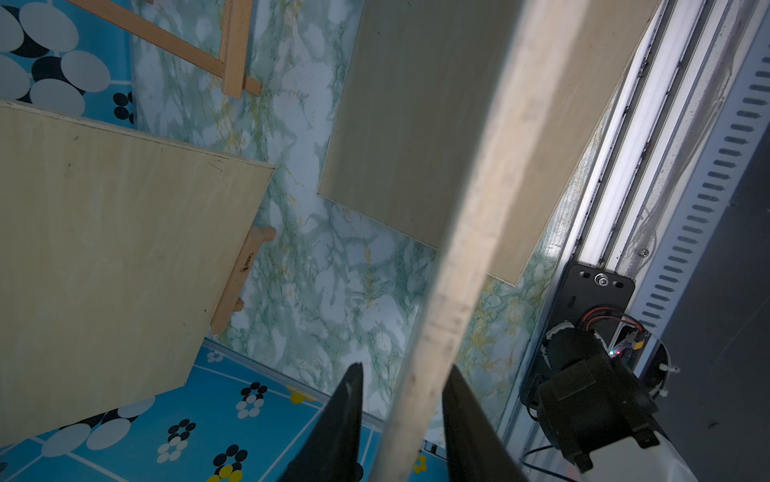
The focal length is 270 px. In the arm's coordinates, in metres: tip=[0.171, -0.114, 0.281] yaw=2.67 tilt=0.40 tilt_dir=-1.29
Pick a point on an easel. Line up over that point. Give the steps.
Easel: pixel (237, 280)
Spot straight below the gripper: (398, 379)
Error right in the picture ≈ -0.347 m
Error up in the picture ≈ -0.094 m (as if seen from straight overhead; perspective puts the point's pixel above the landing spot)
Picture right, in the arm's axes = (cos(yaw), sin(yaw)) = (cos(2.67), sin(2.67)) = (-0.891, 0.454)
Picture up, in the arm's axes = (-sin(yaw), cos(yaw)) = (-0.454, -0.891)
Move = error right × picture right + error up × picture up = -0.347 × (-0.891, 0.454) + (-0.094) × (-0.454, -0.891) = (0.352, -0.074) m
Target = tip + move = (0.171, -0.114) + (0.352, -0.074) = (0.523, -0.188) m
Distance to move = √(0.352² + (-0.074)²) = 0.360 m
Already lined up (within 0.02 m)? 0.360 ≥ 0.02, so no
